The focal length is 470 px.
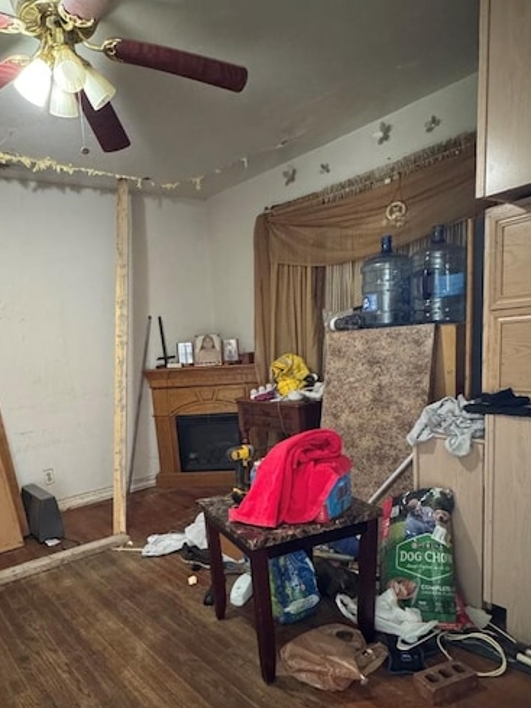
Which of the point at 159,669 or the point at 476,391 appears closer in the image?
the point at 159,669

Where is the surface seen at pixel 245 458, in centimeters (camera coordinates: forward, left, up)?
(207, 10, -49)

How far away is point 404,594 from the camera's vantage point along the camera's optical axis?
6.40 feet

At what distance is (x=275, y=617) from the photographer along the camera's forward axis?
6.50 feet

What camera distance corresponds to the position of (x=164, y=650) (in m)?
1.81

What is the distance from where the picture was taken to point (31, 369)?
3.57 metres

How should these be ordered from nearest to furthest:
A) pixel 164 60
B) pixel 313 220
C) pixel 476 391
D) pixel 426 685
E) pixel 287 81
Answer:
pixel 426 685
pixel 164 60
pixel 476 391
pixel 287 81
pixel 313 220

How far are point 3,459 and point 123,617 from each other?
5.88 feet

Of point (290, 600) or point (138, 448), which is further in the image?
point (138, 448)

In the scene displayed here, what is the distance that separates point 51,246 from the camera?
373 centimetres

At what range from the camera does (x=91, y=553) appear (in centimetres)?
278

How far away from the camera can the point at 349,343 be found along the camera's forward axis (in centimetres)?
306

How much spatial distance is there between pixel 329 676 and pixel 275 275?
9.37 feet

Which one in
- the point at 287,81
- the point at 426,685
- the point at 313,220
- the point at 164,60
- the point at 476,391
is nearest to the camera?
the point at 426,685

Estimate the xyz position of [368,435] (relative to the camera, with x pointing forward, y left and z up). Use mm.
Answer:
(2853, -599, -520)

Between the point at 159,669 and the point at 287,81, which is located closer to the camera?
the point at 159,669

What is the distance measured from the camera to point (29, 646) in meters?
1.86

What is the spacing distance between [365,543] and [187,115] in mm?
2504

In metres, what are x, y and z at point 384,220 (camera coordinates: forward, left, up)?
(3.11, -0.69, 0.75)

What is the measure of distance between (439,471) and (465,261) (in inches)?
48.4

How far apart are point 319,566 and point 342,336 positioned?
143 cm

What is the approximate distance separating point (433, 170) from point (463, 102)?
35 centimetres

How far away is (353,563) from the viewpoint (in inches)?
96.7
